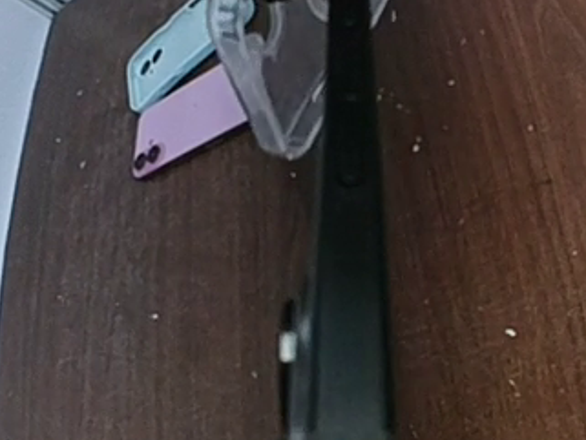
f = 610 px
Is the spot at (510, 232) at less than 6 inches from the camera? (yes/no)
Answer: no
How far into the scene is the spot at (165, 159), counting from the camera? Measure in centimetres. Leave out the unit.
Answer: 49.0
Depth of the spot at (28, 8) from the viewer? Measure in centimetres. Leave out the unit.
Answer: 84.0
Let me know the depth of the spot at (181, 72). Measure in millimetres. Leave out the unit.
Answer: 519
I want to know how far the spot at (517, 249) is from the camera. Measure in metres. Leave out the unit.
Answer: 0.286
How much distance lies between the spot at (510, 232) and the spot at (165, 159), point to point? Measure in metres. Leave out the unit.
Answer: 0.295
